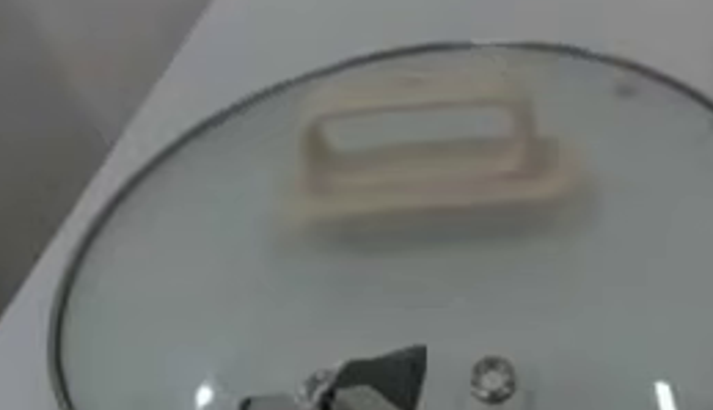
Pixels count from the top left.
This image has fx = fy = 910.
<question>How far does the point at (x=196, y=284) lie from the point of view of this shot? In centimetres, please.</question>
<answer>That's 35.4 centimetres.</answer>
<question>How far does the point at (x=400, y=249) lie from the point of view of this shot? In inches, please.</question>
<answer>Somewhere near 13.6 inches.</answer>
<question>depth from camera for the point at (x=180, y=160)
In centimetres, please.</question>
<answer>About 42.2 centimetres from the camera.</answer>
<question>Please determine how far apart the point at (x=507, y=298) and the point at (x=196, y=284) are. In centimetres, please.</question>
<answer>Just about 11.5 centimetres.</answer>
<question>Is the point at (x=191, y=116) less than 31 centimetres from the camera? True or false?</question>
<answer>False</answer>
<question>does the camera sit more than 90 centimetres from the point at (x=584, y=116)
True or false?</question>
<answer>False</answer>
